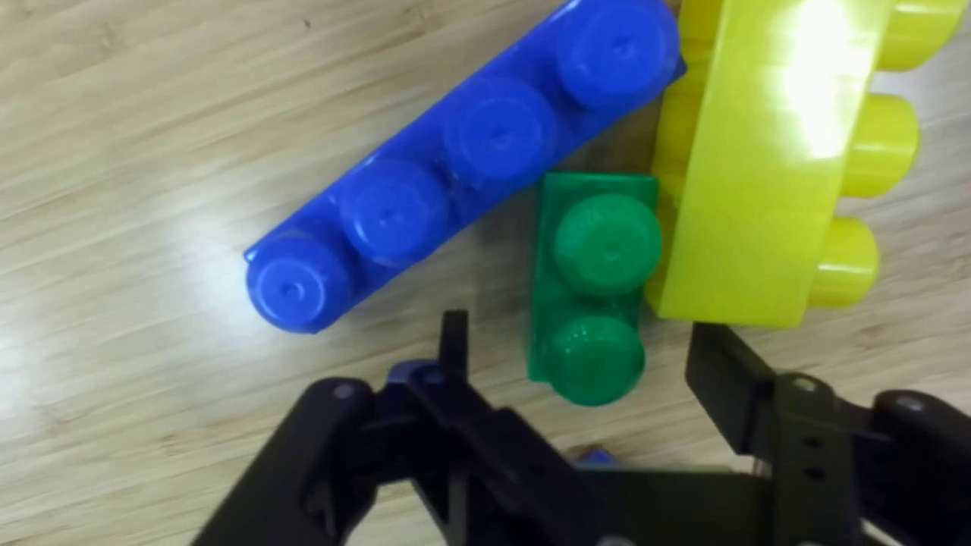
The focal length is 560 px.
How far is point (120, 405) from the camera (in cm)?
19.5
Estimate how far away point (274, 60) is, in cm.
15.8
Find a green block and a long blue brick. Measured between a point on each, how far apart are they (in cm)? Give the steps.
Green block: at (598, 233), depth ≈ 13.4 cm
Long blue brick: at (595, 61), depth ≈ 11.9 cm
Gap in the image plane ≈ 3.6 cm
Depth gap = 13.4 − 11.9 = 1.5 cm
Distance = √(gap in the image plane² + depth gap²) = √(3.6² + 1.5²) = 3.9 cm
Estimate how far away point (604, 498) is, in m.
0.084
